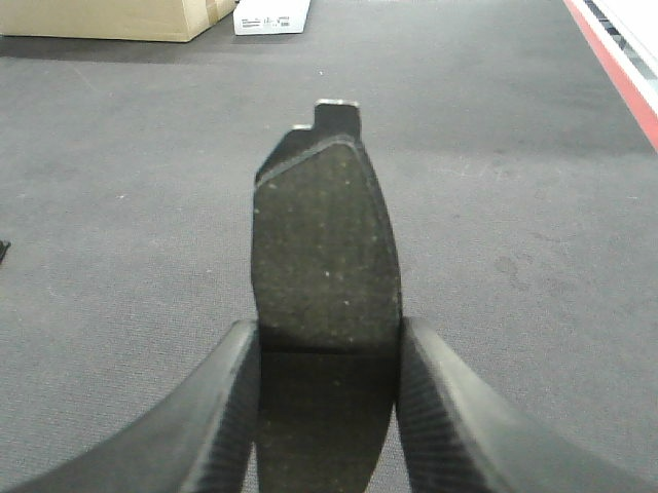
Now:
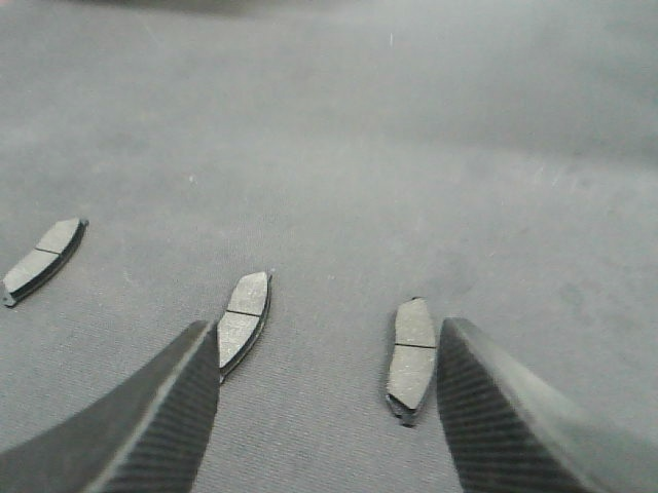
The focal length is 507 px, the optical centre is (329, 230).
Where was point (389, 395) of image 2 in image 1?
hidden
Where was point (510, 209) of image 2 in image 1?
[442, 199]
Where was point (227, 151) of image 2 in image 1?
[161, 171]
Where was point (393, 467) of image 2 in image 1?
hidden
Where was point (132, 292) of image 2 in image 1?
[55, 304]
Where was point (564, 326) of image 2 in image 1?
[502, 293]
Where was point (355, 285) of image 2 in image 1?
hidden
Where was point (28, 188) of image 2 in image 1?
out of view
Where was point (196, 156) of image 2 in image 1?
[128, 178]
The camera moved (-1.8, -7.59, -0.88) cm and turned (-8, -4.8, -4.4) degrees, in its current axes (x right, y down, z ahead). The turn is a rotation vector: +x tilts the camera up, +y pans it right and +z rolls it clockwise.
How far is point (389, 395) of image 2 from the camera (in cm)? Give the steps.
Same point in image 1: hidden, so can't triangulate
Depth ≈ 39.4 cm
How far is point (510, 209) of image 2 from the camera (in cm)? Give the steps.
Same point in image 1: (442, 199)
Lens distortion: small
Corrected for the turn = (442, 199) rotated by (8, 4.8, 4.4) degrees = (495, 136)
Parallax in y = 136 - 209 = -73 px
Pixels from centre = 136 - 230 = -94 px
Depth = (focal length · move down - pixels from centre · move ahead) / parallax = (507 · (-7.59) - (-94) · (-0.88)) / (-73) = (-3848.13 - 82.72) / (-73) = -3930.85 / (-73) = 53.8 cm
